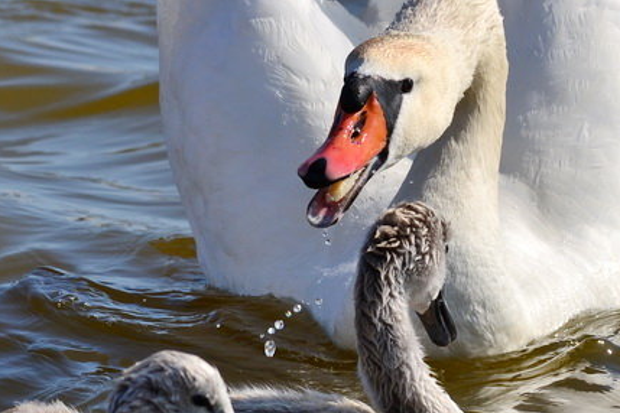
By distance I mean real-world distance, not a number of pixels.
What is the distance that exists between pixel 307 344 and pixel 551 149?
3.99 feet

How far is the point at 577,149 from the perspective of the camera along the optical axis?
580 inches

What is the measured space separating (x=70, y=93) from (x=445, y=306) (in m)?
7.26

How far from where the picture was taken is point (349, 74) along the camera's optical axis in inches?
496

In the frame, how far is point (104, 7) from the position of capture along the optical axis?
22296mm

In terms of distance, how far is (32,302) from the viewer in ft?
48.1

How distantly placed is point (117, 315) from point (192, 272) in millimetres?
1290

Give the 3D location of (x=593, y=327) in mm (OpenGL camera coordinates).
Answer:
(945, -403, -14319)

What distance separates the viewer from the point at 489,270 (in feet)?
43.6

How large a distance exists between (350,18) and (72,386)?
12.6 feet

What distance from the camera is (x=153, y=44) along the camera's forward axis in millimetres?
21327

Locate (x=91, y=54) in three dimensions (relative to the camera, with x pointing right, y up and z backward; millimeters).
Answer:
(-1060, 741, -20844)

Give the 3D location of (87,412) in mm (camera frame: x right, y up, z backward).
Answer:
(-665, -616, -12832)

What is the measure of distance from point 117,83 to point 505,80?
20.6 ft

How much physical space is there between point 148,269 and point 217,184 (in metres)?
1.13

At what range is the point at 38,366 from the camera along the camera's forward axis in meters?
13.6

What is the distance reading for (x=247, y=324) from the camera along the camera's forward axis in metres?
14.5

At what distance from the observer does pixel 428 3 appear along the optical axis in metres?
13.7
